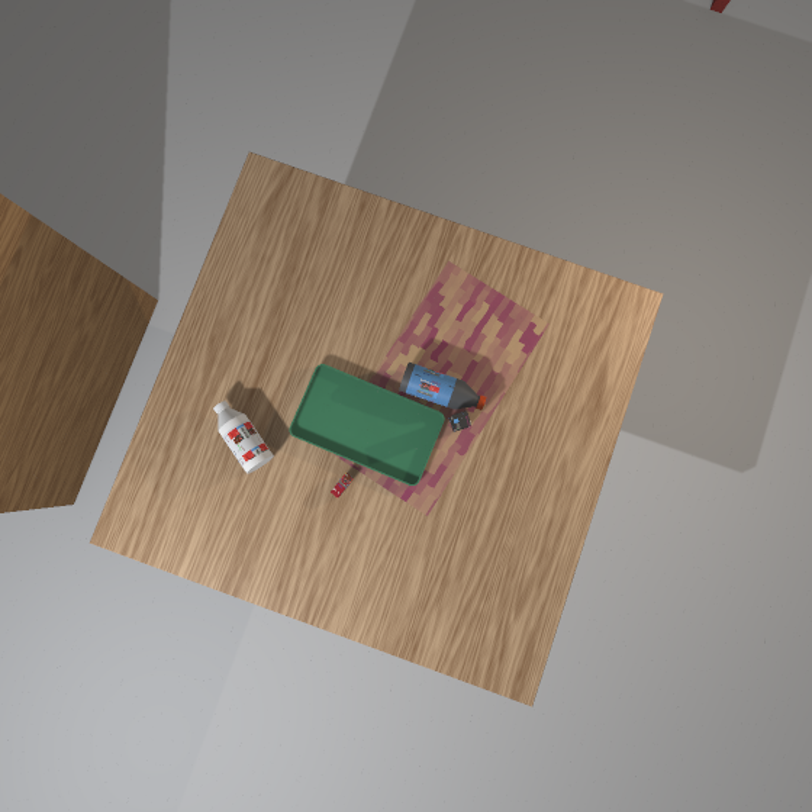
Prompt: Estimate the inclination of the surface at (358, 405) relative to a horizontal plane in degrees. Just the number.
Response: 0

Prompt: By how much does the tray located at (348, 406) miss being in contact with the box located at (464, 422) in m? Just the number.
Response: 0.011

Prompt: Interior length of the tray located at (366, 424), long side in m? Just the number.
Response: 0.290

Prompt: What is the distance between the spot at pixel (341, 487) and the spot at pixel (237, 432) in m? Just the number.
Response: 0.240

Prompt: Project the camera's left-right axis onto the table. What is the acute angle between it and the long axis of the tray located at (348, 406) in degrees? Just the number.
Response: 23

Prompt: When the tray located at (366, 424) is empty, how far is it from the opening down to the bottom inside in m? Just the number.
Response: 0.017

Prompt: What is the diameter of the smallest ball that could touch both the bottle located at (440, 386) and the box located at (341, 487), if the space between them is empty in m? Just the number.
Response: 0.205

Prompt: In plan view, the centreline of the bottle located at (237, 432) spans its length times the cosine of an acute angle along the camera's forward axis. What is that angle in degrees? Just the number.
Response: 38

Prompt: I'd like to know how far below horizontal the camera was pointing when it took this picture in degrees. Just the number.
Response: 84

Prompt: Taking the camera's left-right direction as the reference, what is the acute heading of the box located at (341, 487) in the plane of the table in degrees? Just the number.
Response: 51

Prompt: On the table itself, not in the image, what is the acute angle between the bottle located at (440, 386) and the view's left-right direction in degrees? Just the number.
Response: 19

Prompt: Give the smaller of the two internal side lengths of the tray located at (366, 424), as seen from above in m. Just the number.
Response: 0.161

